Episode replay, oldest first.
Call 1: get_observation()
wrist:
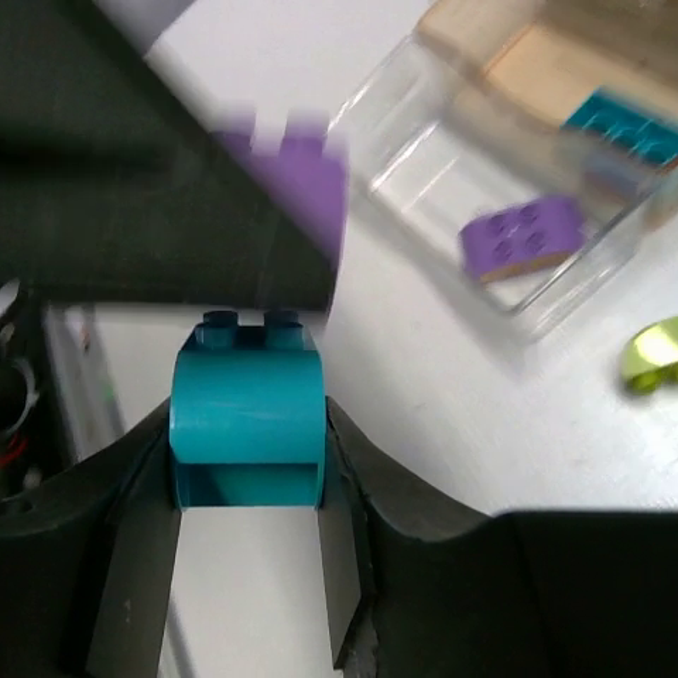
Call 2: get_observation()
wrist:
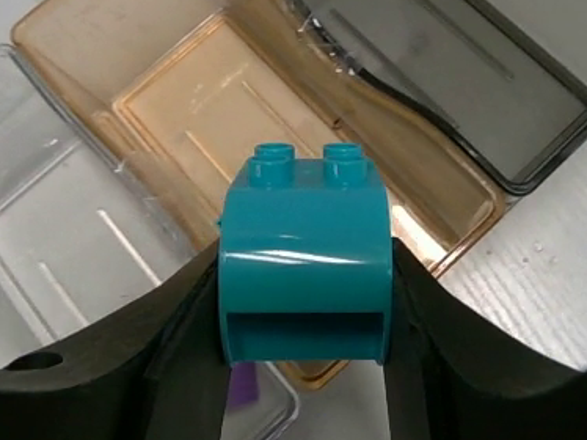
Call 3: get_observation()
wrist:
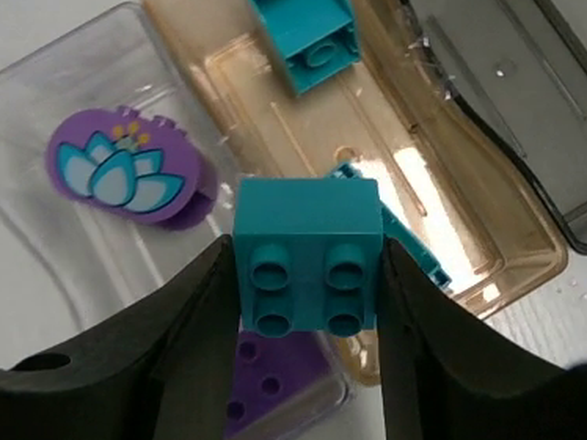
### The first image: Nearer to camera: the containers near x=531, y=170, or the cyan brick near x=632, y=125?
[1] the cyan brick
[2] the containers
1

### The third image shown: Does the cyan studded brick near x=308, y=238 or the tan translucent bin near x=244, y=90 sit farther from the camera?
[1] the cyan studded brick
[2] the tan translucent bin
2

